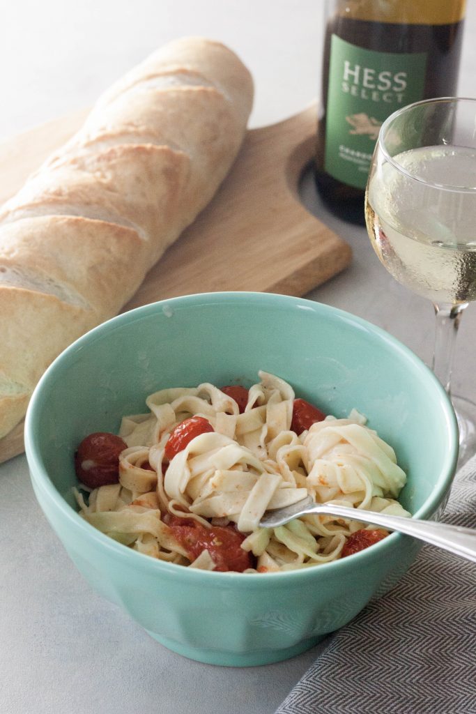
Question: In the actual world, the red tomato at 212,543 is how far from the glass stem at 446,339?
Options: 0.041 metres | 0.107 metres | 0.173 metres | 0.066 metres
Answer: 0.173 metres

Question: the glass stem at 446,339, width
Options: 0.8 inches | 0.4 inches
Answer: 0.4 inches

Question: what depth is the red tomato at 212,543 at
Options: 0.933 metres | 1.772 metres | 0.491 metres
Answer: 0.491 metres

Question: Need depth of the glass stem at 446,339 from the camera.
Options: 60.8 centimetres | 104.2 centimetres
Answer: 60.8 centimetres

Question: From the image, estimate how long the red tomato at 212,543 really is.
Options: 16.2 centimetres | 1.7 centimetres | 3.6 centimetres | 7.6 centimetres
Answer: 3.6 centimetres

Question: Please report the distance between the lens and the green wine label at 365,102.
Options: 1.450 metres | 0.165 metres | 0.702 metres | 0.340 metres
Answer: 0.702 metres

